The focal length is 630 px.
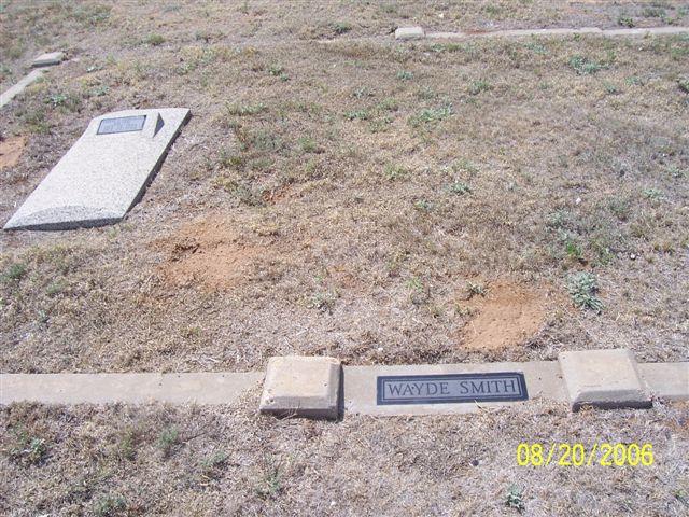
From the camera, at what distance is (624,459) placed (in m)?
2.83

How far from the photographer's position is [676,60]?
6.47m

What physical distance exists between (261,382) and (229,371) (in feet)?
0.72

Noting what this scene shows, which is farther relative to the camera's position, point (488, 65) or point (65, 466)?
point (488, 65)

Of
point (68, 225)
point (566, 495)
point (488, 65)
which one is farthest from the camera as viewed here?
point (488, 65)

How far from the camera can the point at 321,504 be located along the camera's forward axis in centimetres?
275

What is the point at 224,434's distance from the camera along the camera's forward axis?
3066mm

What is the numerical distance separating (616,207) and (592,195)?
213 millimetres

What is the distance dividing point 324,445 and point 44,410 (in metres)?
1.46

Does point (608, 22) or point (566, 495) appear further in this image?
point (608, 22)

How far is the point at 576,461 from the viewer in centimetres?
284

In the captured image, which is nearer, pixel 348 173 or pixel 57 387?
pixel 57 387

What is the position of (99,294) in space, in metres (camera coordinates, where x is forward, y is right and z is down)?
(3.96, -1.53, 0.23)

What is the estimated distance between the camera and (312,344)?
3525 mm

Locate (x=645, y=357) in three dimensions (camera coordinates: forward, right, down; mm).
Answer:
(3318, 1576, 516)

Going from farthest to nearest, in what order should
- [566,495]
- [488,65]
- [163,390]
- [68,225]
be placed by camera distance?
1. [488,65]
2. [68,225]
3. [163,390]
4. [566,495]

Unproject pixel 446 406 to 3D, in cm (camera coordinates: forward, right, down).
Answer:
(313, 50, 73)

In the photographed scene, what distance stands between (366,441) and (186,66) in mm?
5333

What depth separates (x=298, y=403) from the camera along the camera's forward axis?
3107 millimetres

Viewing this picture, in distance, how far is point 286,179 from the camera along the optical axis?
4.97m

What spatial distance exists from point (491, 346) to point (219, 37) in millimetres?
5971

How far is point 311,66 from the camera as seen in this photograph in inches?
268

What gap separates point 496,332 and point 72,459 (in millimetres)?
2264
